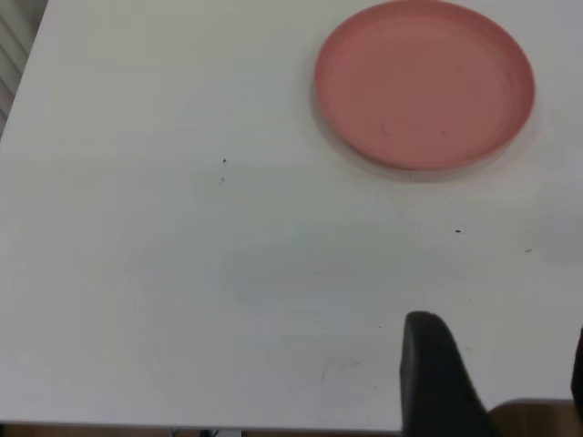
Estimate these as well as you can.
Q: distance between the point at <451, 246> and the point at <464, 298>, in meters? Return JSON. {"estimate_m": 0.045}
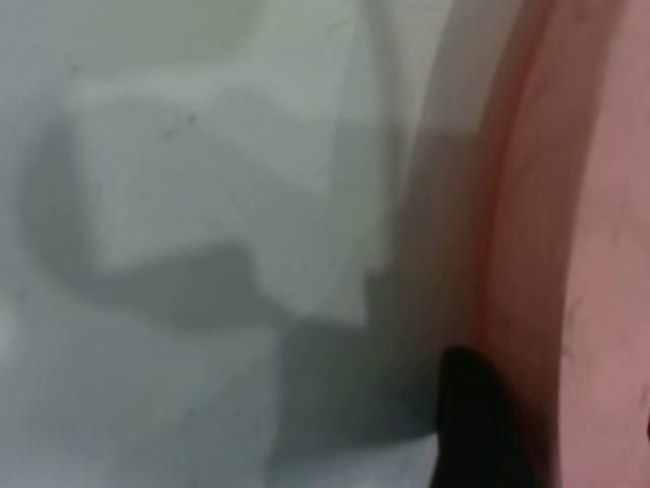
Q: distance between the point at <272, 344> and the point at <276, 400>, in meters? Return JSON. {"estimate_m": 0.011}
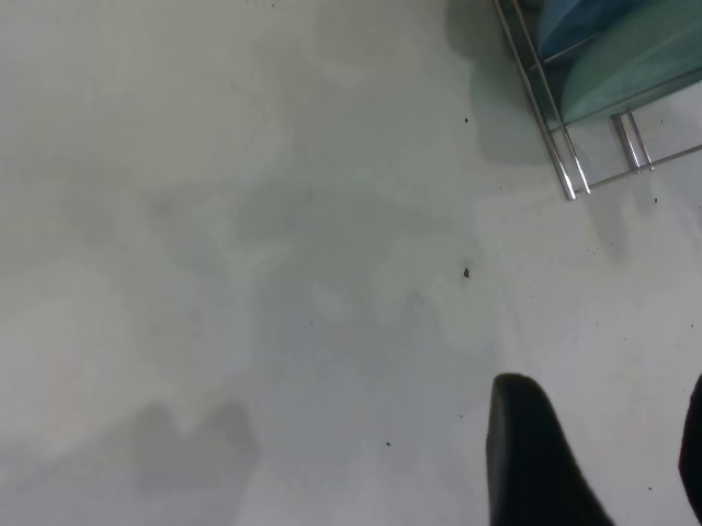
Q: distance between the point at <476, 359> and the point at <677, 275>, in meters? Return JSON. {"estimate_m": 0.204}
